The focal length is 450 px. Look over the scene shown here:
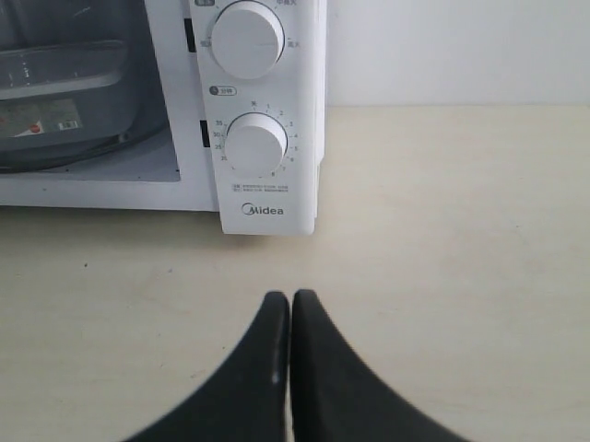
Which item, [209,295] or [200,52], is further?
[209,295]

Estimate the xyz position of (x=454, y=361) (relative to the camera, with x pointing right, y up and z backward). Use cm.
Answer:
(10.8, -10.7, -30.7)

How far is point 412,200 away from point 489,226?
76 mm

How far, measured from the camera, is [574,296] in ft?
1.15

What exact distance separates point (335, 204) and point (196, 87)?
0.603ft

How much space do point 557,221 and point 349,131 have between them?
266 millimetres

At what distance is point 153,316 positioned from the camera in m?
0.35

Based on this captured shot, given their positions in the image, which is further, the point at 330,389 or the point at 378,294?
the point at 378,294

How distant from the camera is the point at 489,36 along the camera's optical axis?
1.900ft

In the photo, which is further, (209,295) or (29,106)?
(29,106)

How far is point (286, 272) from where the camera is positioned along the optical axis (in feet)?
1.25

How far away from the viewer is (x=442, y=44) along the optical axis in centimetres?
59.0

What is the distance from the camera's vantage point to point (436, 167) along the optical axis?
0.52m

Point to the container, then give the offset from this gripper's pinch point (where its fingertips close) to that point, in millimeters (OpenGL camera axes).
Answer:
(64, 102), offset (-209, 123, -302)

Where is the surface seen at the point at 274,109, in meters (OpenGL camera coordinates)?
(-0.014, 0.066, -0.323)

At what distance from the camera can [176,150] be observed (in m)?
0.39

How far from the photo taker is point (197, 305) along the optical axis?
35.5cm

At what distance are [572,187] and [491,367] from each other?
0.858ft
